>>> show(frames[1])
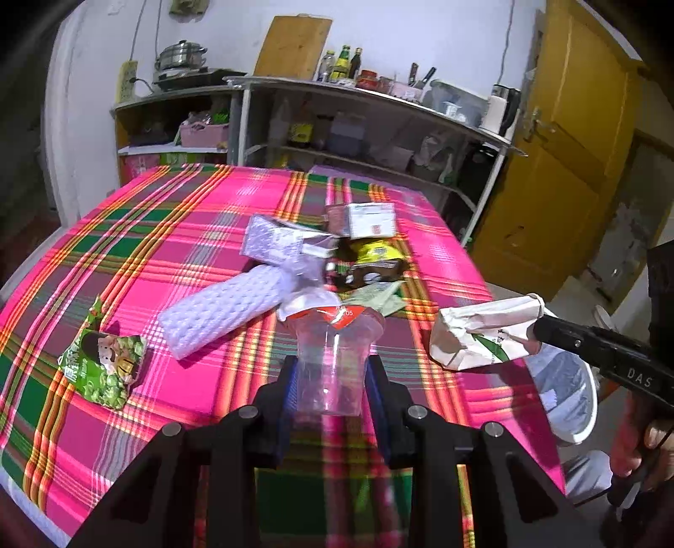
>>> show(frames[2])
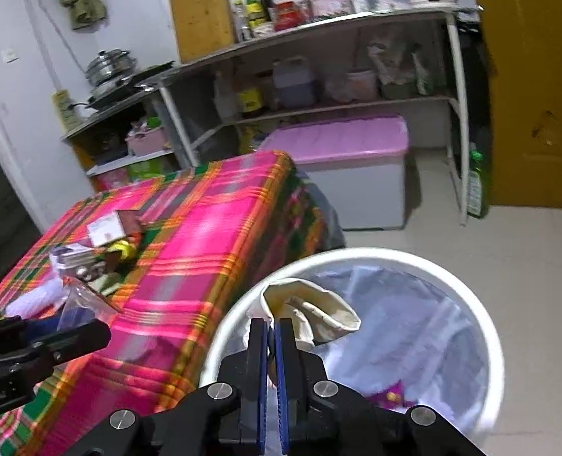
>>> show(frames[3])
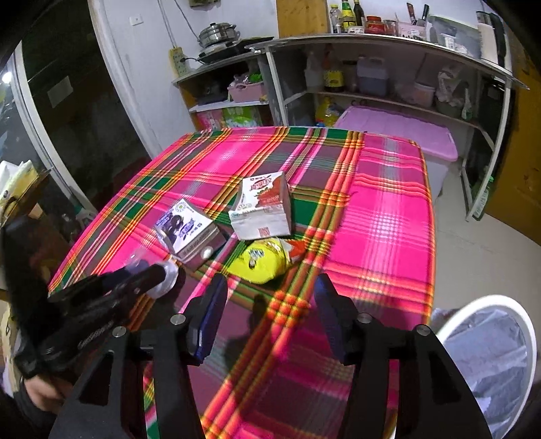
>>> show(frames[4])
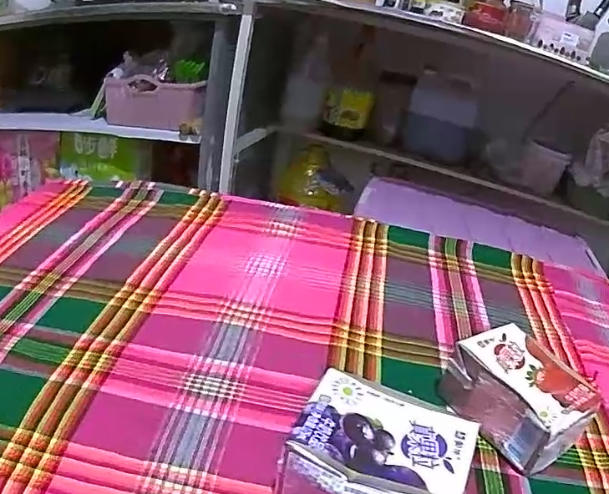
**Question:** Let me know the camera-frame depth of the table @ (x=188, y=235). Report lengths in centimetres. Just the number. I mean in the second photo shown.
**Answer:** 37.7

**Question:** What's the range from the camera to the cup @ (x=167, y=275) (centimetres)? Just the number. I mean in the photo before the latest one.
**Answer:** 19.3

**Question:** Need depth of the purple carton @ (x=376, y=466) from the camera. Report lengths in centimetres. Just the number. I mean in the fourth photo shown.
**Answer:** 17.3

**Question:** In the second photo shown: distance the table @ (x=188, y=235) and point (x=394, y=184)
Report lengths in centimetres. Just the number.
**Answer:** 73.7

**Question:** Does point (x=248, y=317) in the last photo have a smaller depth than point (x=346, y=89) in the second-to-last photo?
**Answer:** Yep.

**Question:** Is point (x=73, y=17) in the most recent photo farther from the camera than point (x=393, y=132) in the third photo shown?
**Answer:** Yep.

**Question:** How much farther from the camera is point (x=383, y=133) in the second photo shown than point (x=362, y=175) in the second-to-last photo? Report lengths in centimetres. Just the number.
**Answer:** 71.4

